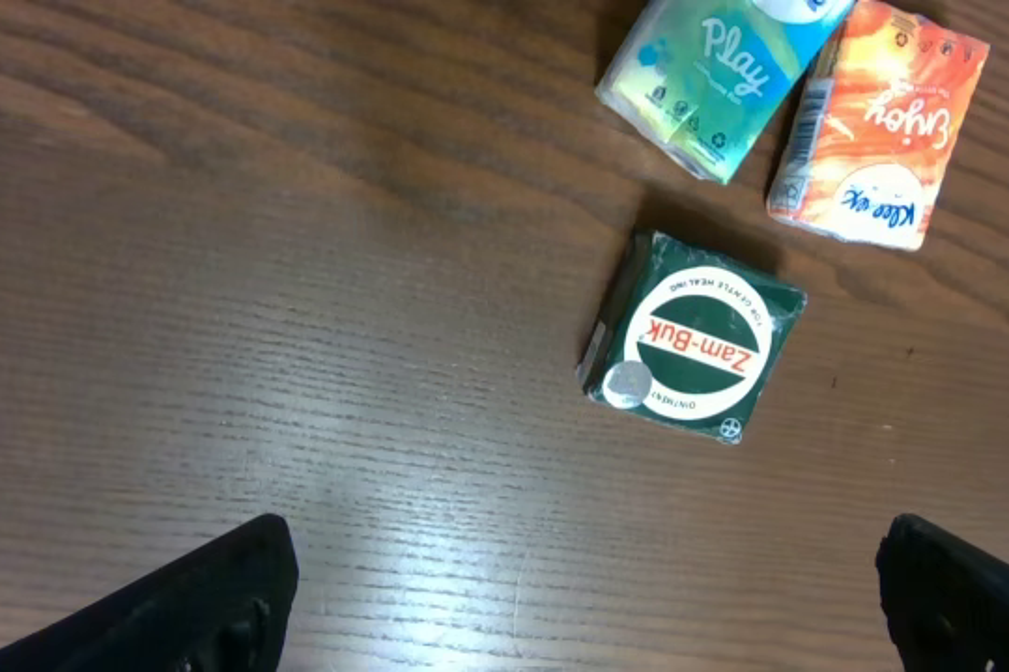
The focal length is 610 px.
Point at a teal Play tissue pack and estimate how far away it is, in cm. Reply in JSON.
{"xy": [716, 55], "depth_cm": 18.1}
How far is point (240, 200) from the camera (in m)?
0.19
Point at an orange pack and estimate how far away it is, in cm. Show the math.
Position in the image: (890, 84)
Endpoints: (802, 101), (951, 153)
Apparent span = √((951 − 802)² + (153 − 101)²) = 158 px
Real span ≈ 5.5 cm
Distance from the camera = focal length × real span / apparent span = 610 × 5.5 / 158 = 21.2 cm
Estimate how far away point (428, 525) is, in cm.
23.1
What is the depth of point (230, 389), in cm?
20.3
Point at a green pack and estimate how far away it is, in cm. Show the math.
Position in the image: (699, 314)
Endpoints: (603, 303), (768, 375)
Apparent span = √((768 − 603)² + (375 − 303)²) = 180 px
Real span ≈ 6.4 cm
Distance from the camera = focal length × real span / apparent span = 610 × 6.4 / 180 = 21.7 cm
